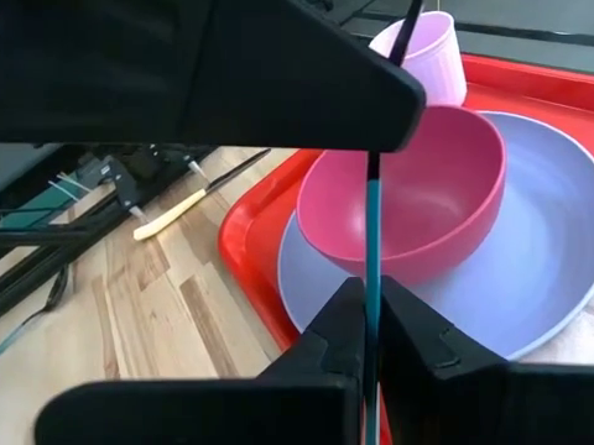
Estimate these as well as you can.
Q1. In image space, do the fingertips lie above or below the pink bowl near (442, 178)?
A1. Below

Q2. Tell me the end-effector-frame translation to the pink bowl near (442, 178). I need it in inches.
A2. Right 3.1 inches, down 0.9 inches, forward 8.5 inches

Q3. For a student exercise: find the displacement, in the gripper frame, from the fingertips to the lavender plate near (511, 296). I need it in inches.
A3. Right 4.5 inches, down 3.4 inches, forward 5.6 inches

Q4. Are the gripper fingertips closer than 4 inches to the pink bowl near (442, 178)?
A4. No

